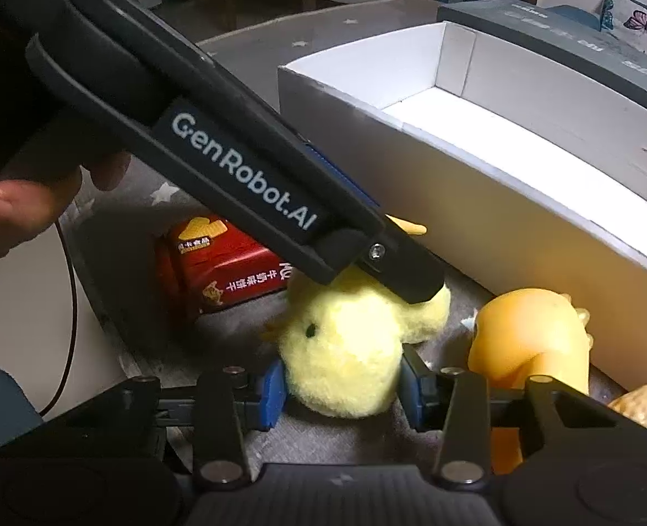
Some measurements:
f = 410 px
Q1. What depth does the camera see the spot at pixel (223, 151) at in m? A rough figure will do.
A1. Close to 0.08 meters.

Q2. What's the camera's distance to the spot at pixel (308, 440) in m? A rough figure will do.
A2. I'd say 0.15 meters.

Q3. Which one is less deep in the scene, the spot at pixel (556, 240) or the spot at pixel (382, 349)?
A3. Going with the spot at pixel (382, 349).

